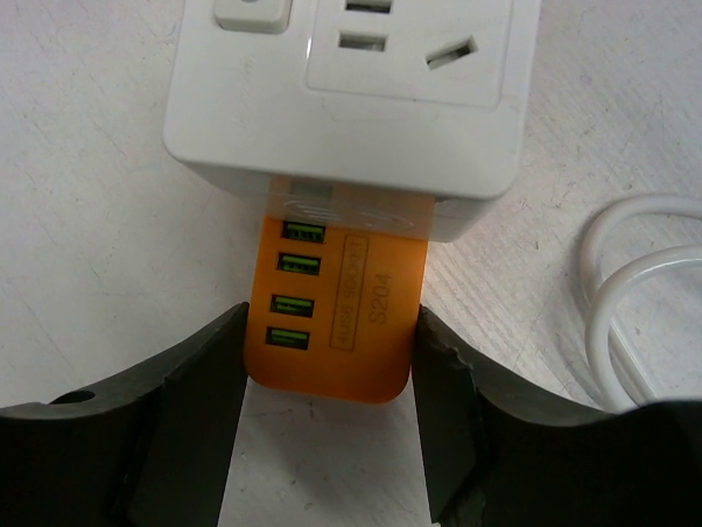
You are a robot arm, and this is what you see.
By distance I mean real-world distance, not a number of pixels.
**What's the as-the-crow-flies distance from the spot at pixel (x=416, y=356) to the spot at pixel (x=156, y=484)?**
7.6 cm

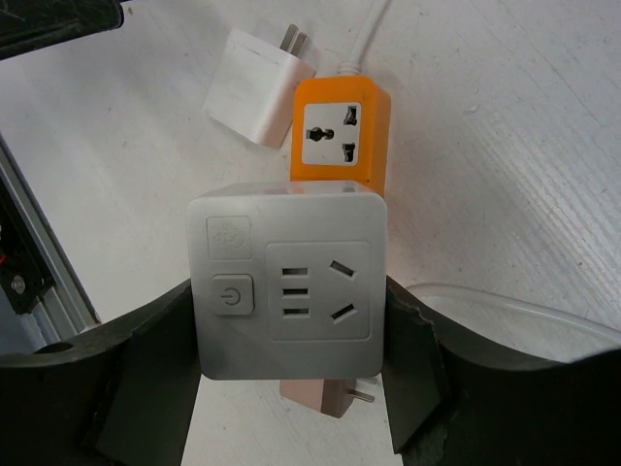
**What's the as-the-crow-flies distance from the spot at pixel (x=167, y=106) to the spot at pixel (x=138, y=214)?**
9.4 cm

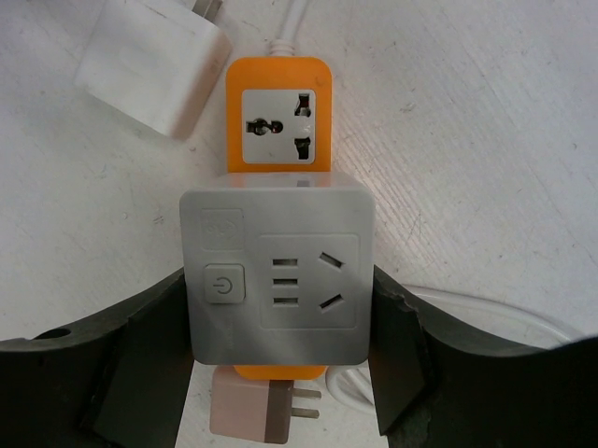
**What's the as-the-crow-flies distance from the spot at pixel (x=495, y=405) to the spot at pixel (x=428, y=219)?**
16.0 cm

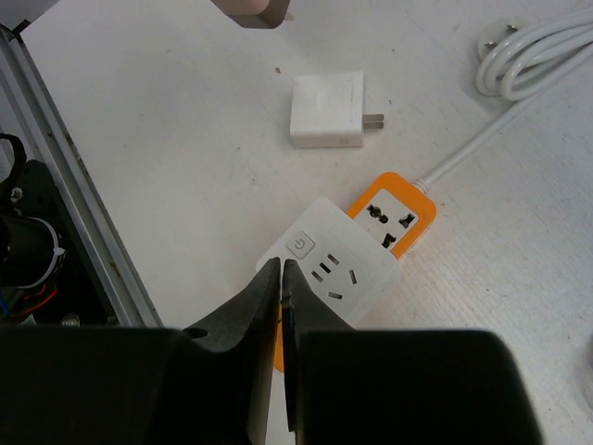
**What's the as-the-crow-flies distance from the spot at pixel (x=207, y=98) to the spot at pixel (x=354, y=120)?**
15.2 cm

